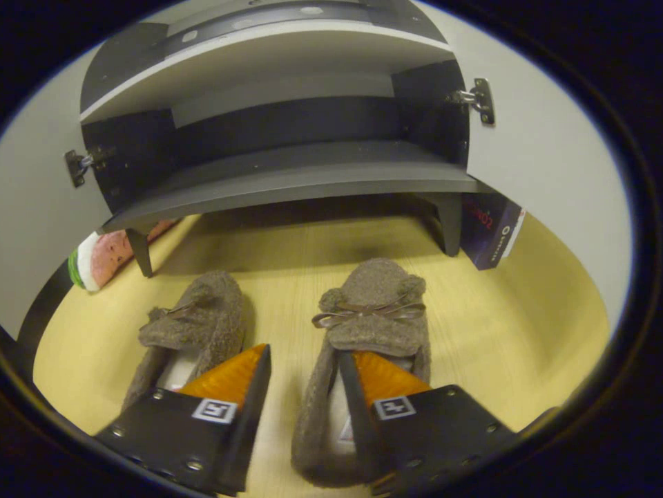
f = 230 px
Operator: Of the point at x=203, y=308 and the point at x=277, y=95, which sits deeper in the scene?
Robot: The point at x=277, y=95
Operator: Which is closest to the camera between the point at x=445, y=383 and the point at x=457, y=153?
Robot: The point at x=445, y=383
Operator: Which of these two is further from the camera: the point at x=277, y=393, the point at x=311, y=308?
Robot: The point at x=311, y=308
Operator: From where this photo was taken, how far away is the point at x=422, y=228?
Robot: About 33.1 cm
Operator: Estimate, in the real 3D scene, the distance from the point at x=457, y=153 to the point at x=311, y=308.
Robot: About 28.0 cm
